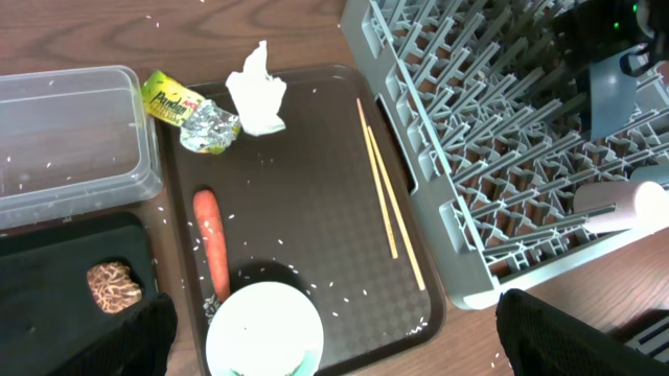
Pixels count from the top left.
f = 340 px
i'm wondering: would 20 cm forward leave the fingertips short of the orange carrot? yes
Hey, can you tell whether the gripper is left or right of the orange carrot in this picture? right
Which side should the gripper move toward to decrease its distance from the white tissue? left
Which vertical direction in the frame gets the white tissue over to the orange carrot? down
